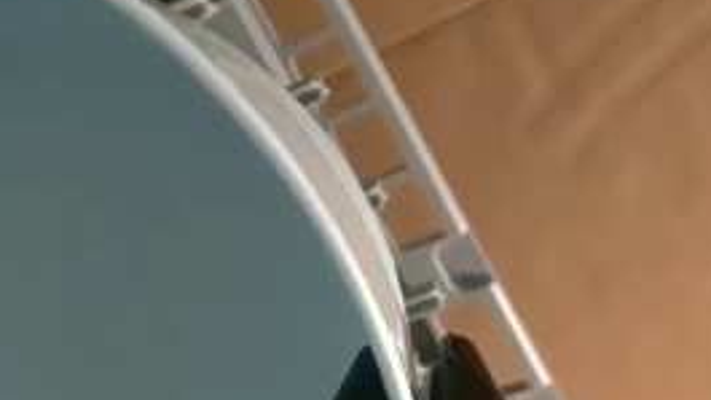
point (634, 205) range from camera: 50.5 centimetres
point (363, 393) depth from viewpoint: 8.6 centimetres
point (575, 256) observed depth: 52.9 centimetres
Distance (point (470, 57), point (575, 256)): 14.0 centimetres
point (71, 167) depth value: 14.5 centimetres
